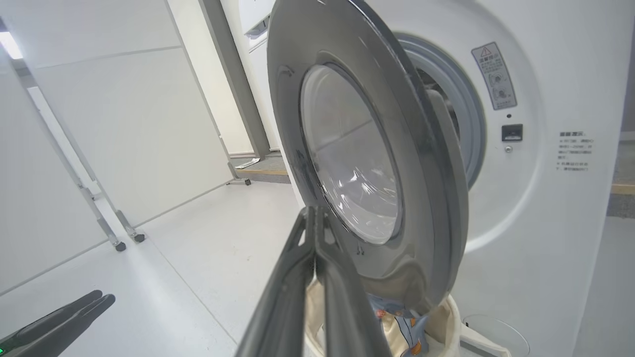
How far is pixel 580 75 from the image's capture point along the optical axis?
0.766 feet

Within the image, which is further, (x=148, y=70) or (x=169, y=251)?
(x=148, y=70)

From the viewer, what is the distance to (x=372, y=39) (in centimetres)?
18.6

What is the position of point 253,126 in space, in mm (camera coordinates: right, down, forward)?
(-604, -507, 2351)

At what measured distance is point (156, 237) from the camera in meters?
1.664

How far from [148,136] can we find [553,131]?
7.080 feet

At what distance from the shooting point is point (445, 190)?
0.186 m

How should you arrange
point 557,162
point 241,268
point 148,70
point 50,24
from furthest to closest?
point 148,70, point 50,24, point 241,268, point 557,162

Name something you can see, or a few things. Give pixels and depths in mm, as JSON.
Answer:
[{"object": "door", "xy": [426, 173], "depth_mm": 191}]

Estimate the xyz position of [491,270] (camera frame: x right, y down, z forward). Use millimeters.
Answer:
(291, 153, 394)

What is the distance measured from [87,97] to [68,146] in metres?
0.330

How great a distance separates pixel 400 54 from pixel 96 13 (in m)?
2.186

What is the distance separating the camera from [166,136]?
187.5cm

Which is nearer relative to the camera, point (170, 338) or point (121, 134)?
point (170, 338)

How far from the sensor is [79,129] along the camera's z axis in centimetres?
149.4

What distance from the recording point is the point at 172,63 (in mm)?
1831

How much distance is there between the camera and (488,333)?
44.9 centimetres

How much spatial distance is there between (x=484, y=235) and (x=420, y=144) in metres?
0.309
